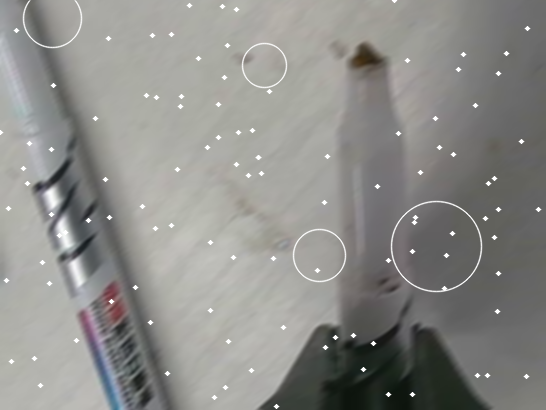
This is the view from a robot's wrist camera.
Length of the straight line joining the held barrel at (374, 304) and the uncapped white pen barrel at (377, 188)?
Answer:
1.7 centimetres
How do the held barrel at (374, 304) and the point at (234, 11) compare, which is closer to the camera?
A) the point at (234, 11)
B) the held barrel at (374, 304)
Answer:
B)
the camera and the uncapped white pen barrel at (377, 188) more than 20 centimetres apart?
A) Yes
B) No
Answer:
B)
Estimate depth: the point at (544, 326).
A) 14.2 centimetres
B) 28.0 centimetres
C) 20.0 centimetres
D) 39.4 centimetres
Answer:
A)
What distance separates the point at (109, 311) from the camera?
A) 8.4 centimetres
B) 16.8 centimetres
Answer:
B)
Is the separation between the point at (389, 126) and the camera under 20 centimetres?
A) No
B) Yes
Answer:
B)
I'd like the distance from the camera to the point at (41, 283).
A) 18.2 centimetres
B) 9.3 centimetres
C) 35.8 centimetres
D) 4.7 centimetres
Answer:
A)
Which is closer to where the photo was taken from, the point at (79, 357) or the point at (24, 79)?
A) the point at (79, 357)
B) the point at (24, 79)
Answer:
B)
